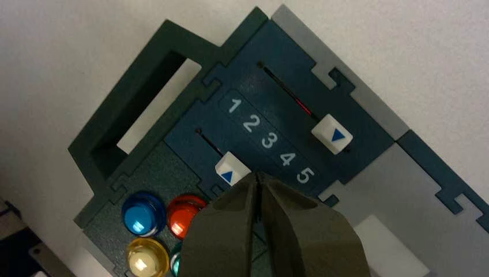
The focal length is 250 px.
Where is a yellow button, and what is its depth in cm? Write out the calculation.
Position in the image: (148, 259)
Endpoints: (127, 257), (168, 257)
Apparent size = 168 − 127 = 41 px
Physical size ≈ 2.9 cm
Distance = focal length × physical size ÷ apparent size = 250 × 2.9 ÷ 41 = 17.7 cm
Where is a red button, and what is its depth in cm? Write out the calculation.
Position in the image: (187, 204)
Endpoints: (170, 230), (194, 195)
Apparent size = √((194 − 170)² + (230 − 195)²) = 42 px
Physical size ≈ 2.7 cm
Distance = focal length × physical size ÷ apparent size = 250 × 2.7 ÷ 42 = 16.1 cm
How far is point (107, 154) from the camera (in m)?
0.183
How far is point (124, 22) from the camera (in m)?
0.241
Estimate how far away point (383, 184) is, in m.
0.141
